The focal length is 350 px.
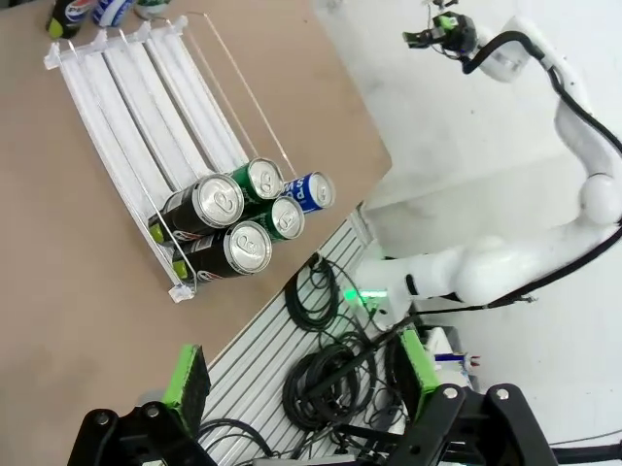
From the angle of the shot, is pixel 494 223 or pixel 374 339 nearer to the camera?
pixel 374 339

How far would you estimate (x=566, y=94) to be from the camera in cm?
53.9

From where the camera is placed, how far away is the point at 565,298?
1.799 metres

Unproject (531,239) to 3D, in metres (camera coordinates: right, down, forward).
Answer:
(0.475, 0.004, 0.656)

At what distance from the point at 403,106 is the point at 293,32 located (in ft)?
3.842

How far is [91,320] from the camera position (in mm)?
345

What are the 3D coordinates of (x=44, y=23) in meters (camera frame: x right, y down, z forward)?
(-0.368, -0.297, 0.318)

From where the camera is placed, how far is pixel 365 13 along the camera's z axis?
4.980 feet

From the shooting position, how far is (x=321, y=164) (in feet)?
2.299

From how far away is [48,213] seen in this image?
1.065 feet

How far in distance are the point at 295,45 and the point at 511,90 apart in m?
1.232

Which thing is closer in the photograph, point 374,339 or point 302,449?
point 302,449

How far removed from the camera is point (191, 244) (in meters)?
0.381

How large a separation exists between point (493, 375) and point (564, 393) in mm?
642

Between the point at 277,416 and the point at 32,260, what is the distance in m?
0.575

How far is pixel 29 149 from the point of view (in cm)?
31.1

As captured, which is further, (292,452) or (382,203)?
(382,203)

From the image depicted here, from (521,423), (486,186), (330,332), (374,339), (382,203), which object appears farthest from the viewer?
(382,203)

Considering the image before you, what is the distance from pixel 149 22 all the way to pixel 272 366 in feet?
2.215

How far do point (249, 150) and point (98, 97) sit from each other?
0.261 meters

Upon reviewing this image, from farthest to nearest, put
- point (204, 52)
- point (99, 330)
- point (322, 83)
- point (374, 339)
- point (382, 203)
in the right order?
1. point (382, 203)
2. point (374, 339)
3. point (322, 83)
4. point (204, 52)
5. point (99, 330)

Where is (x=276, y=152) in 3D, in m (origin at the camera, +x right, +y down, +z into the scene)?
(-0.060, -0.151, 0.614)

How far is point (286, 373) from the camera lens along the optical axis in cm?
72.8
